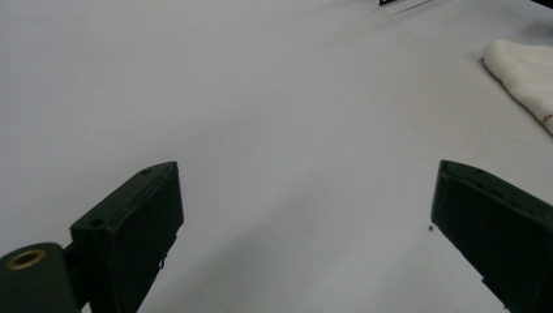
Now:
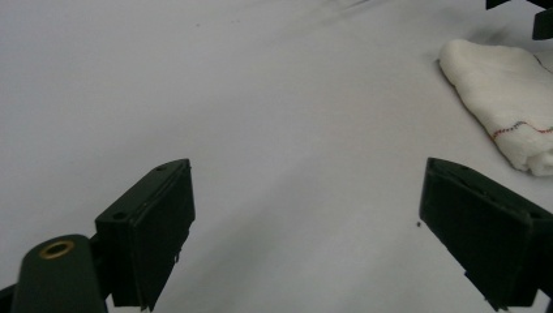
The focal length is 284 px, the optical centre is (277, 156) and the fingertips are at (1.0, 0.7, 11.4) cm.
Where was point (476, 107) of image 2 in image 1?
[523, 97]
